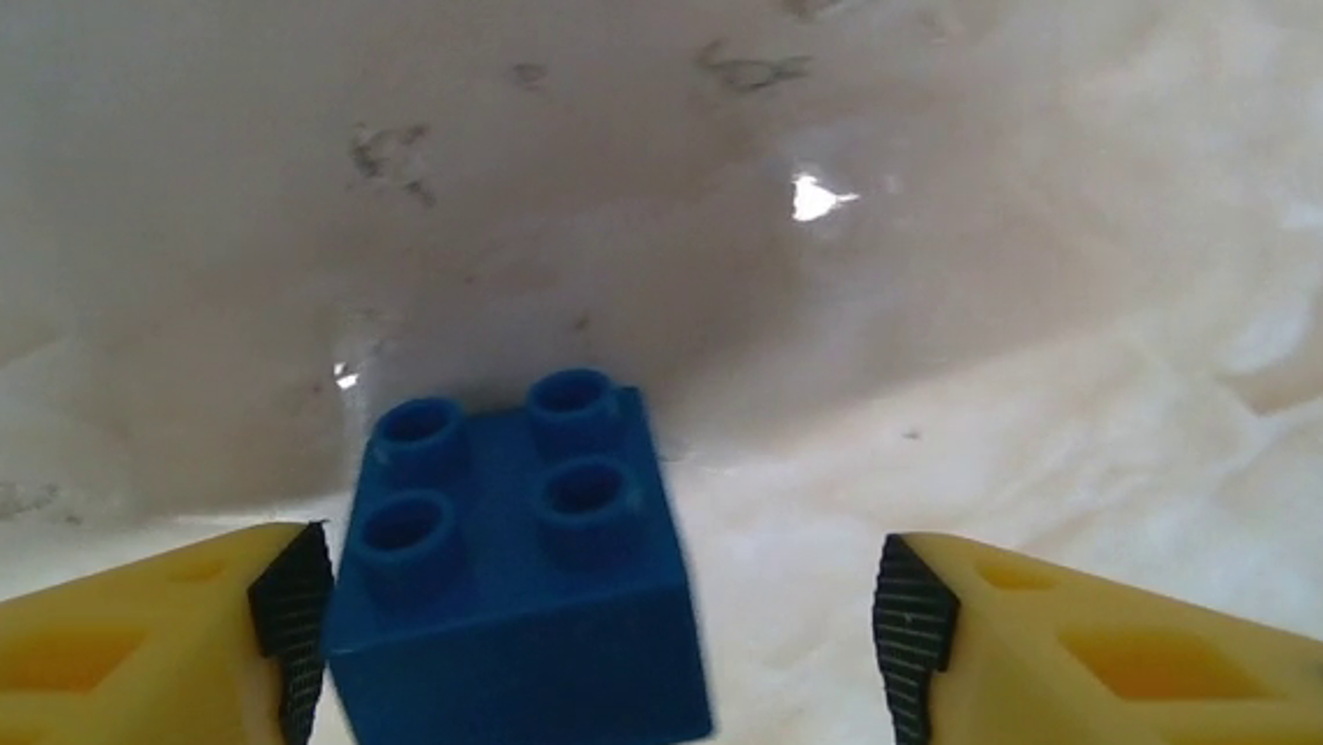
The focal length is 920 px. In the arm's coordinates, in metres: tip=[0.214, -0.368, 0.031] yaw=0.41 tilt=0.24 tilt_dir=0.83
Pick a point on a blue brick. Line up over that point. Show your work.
Blue brick: pixel (514, 592)
Going straight down, the gripper lands at: (605, 573)
Offset right in the picture: about -0.011 m
Offset up in the picture: about 0.012 m, ignoring height (the point only appears below the landing spot because of the viewpoint)
Picture right, in the arm's axes = (cos(yaw), sin(yaw)) = (cos(0.41), sin(0.41)) = (0.917, 0.399)
Picture up, in the arm's axes = (-sin(yaw), cos(yaw)) = (-0.399, 0.917)
Move = offset right * picture right + offset up * picture up = -0.011 * (0.917, 0.399) + 0.012 * (-0.399, 0.917) = (-0.015, 0.007) m
New position = tip + move = (0.214, -0.368) + (-0.015, 0.007) = (0.199, -0.361) m
Distance to move = sqrt((-0.015)^2 + 0.007^2) = 0.017 m
Already lined up (within 0.02 m)? 0.017 < 0.02, so yes
